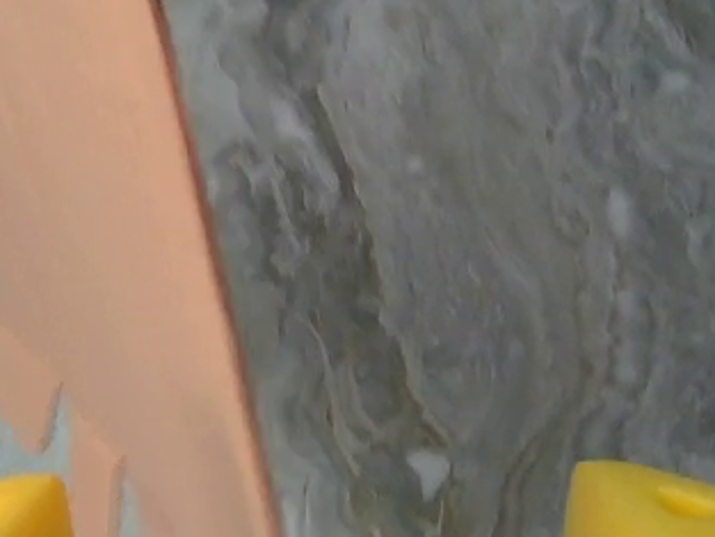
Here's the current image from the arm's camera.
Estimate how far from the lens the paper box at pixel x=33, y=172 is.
0.171 m
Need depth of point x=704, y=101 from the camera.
0.532 m
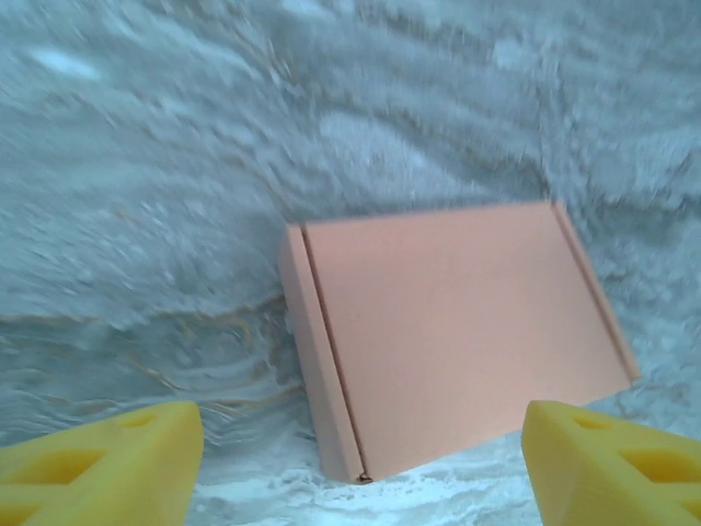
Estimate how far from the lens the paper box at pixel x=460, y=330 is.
0.183 m
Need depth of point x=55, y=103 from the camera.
0.210 m
